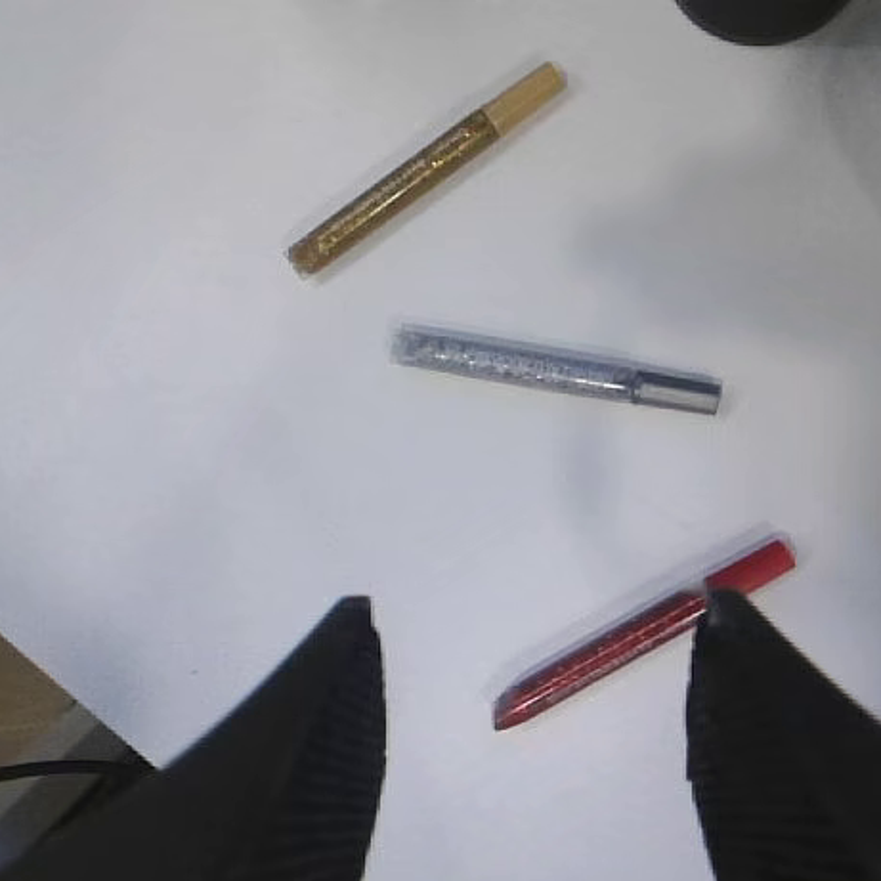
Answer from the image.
A mislabeled point sits on the gold pen at [471, 134] although it was supposed to mark the red pen at [648, 629]. Is the mistake an offset to the left or right?
left

Would sliding the red pen at [648, 629] leftward in the image start closing the horizontal gap to the gold pen at [471, 134]?
yes

